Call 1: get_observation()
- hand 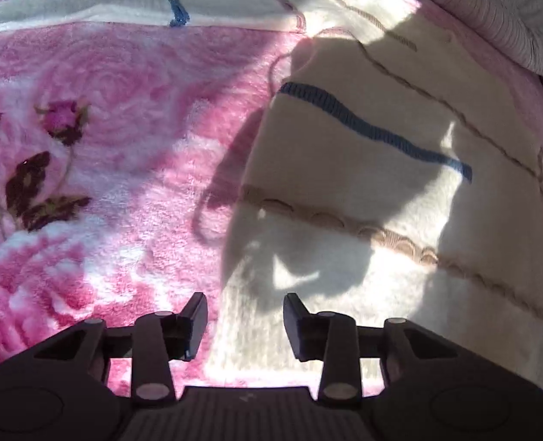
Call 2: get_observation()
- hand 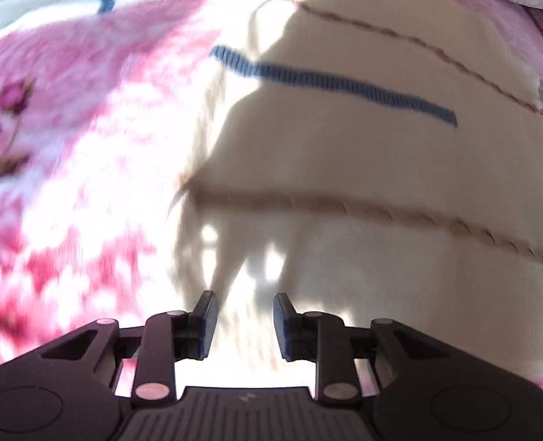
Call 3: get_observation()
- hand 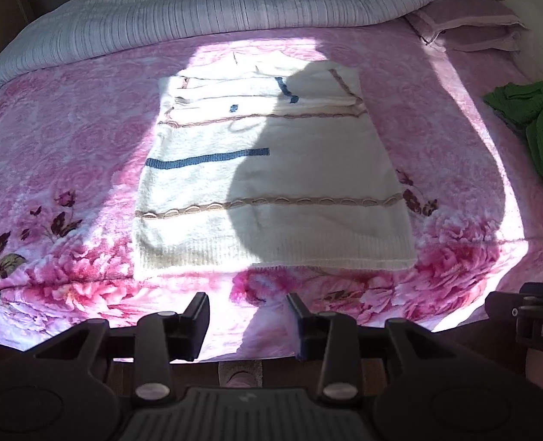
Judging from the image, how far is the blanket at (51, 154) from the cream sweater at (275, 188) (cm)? about 52.5 centimetres
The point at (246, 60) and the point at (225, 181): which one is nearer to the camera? the point at (225, 181)
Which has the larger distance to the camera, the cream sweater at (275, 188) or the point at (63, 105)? the point at (63, 105)
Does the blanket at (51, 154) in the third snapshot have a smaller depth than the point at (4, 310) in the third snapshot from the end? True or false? false
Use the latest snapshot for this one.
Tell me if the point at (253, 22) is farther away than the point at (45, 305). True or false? true
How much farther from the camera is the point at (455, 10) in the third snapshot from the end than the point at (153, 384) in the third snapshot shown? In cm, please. 47.3 centimetres
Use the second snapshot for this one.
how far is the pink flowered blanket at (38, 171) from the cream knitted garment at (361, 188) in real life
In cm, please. about 22.8 centimetres
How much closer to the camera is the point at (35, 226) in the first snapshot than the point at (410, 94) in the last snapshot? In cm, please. 54.5 centimetres
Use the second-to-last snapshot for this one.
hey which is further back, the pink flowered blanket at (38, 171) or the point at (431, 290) the point at (431, 290)
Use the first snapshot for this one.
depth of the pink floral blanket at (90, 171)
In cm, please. about 19.2 centimetres
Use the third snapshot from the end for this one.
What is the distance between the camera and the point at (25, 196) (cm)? about 16.8 centimetres
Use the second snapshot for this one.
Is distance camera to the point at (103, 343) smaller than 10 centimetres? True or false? true
